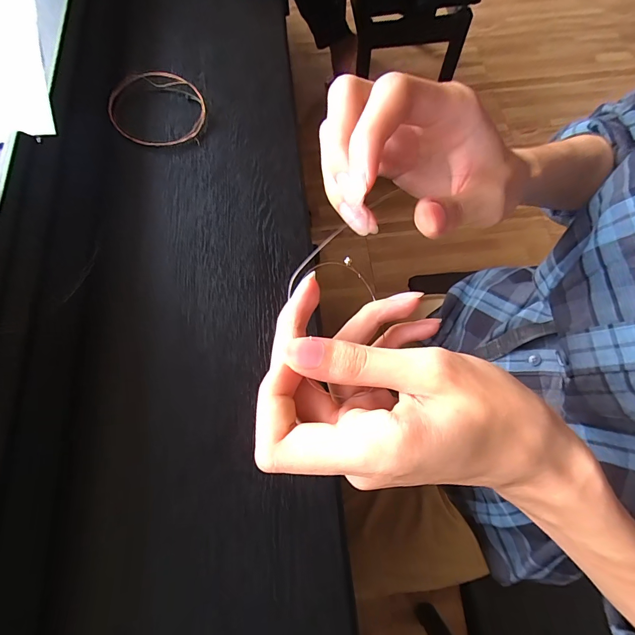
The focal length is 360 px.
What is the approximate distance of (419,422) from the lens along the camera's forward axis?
0.132 meters

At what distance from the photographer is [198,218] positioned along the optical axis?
1.123 feet

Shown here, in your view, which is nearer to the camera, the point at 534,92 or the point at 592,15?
the point at 534,92

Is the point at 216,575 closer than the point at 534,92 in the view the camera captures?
Yes

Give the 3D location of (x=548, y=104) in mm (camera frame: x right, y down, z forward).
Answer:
(844, -778, 1318)

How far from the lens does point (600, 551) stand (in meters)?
0.173

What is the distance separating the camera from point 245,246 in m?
0.339

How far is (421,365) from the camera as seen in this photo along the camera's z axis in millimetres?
146

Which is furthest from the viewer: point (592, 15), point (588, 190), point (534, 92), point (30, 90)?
point (592, 15)

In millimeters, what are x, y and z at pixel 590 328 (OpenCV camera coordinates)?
(186, 7, 245)

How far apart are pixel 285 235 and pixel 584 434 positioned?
0.999 feet

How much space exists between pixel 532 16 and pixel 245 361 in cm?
203.0

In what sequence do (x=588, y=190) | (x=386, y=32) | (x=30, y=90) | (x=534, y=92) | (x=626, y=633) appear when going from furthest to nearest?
(x=534, y=92), (x=386, y=32), (x=30, y=90), (x=588, y=190), (x=626, y=633)

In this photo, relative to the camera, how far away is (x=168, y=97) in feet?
1.290

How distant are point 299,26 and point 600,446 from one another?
73.08 inches

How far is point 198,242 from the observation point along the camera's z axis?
0.335 metres

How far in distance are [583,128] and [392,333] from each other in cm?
27.7

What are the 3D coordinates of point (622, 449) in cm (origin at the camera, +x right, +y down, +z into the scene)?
(21.6, 9.3, 25.5)

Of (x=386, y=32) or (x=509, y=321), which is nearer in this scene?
(x=509, y=321)

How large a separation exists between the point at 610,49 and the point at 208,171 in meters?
1.903

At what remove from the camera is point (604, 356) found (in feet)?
0.781

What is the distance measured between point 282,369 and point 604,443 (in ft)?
0.877

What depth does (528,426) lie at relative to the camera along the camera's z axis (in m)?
0.144
